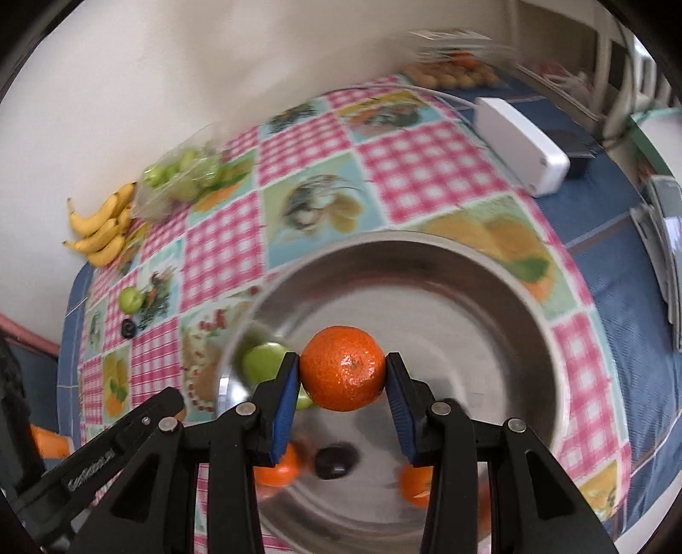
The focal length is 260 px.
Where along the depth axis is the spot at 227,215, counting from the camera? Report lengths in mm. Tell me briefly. In this image, the depth of the spot at 227,215 is roughly 289 mm.
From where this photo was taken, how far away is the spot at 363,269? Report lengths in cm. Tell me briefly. From the lens, the spot at 363,269 is about 18.9 cm away.
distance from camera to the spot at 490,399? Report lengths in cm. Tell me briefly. The distance between the lens and the spot at 490,399 is 13.9 cm.
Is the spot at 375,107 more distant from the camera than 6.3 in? yep
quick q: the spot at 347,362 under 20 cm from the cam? yep
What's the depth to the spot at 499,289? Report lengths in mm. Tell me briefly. The range from the camera to the spot at 499,289 is 140 mm.
